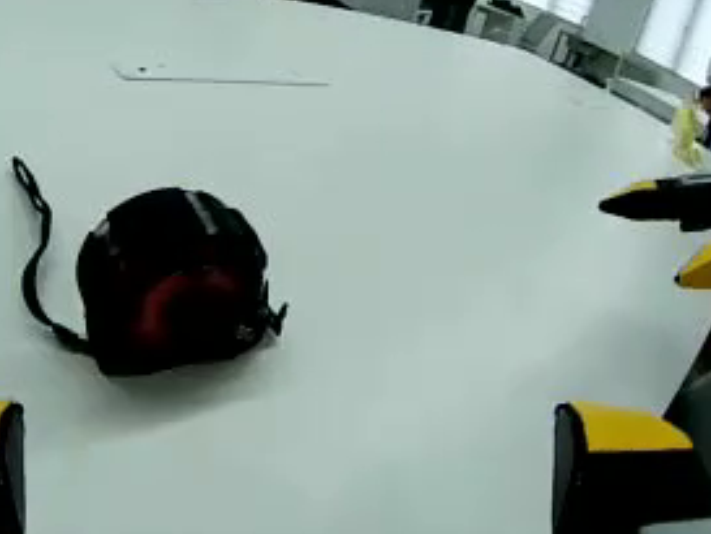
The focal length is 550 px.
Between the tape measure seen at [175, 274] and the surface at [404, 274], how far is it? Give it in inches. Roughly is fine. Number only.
8
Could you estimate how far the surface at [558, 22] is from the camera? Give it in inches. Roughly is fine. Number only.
197
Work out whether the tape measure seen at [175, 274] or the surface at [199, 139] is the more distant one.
surface at [199, 139]
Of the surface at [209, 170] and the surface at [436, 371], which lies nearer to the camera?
surface at [436, 371]
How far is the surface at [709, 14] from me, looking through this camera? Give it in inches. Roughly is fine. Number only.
167
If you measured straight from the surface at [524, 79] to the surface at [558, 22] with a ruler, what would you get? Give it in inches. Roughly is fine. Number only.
176
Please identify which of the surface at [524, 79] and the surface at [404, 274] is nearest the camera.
surface at [404, 274]
